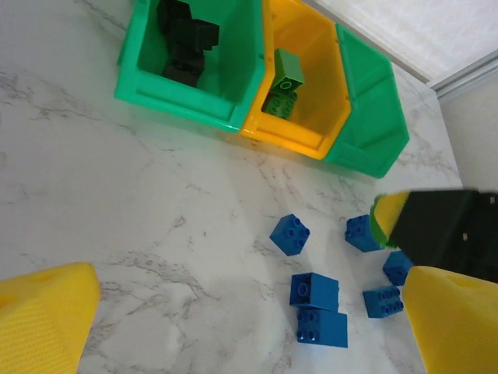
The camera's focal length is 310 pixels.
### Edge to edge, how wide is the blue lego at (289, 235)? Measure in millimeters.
It measures about 36 mm.

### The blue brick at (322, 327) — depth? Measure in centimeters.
About 28.8 cm.

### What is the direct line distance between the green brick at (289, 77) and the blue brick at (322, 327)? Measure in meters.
Somewhere around 0.261 m.

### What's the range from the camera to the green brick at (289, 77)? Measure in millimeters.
Roughly 338 mm.

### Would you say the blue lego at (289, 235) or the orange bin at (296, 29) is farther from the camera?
The orange bin is the more distant one.

